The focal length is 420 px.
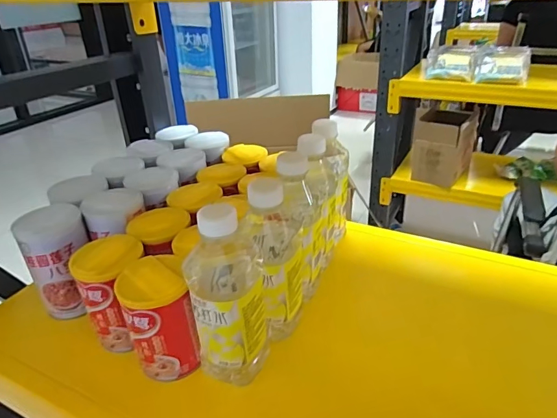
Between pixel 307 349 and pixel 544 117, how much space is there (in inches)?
83.25

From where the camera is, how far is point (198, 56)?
2.536 m

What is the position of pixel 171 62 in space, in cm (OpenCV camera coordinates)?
(-65.5, -89.8, 259.8)

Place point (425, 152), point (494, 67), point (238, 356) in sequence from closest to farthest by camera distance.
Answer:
1. point (238, 356)
2. point (494, 67)
3. point (425, 152)

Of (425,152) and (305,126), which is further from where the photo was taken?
(305,126)

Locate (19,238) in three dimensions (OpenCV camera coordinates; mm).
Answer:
(-258, 29, 428)

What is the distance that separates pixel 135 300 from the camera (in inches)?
13.68

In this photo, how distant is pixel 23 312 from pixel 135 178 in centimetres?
22.5

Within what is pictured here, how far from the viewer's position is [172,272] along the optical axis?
36.8cm

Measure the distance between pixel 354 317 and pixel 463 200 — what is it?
1.135 metres

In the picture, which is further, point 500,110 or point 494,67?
point 500,110

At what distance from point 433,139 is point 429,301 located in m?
1.060

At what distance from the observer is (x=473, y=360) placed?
15.31 inches

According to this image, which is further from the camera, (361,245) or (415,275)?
(361,245)

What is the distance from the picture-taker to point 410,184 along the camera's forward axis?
4.981 ft

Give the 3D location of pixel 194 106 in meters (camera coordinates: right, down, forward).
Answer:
(-0.368, -0.450, 1.863)

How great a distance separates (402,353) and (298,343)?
106 millimetres

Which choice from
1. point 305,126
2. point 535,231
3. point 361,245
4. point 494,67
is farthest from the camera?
point 305,126

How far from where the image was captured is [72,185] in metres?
0.502

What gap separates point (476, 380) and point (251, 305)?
8.44 inches

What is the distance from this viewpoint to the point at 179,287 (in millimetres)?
355

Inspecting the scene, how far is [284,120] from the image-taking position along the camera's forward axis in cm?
176.5

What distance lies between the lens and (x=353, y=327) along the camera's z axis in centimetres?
45.9
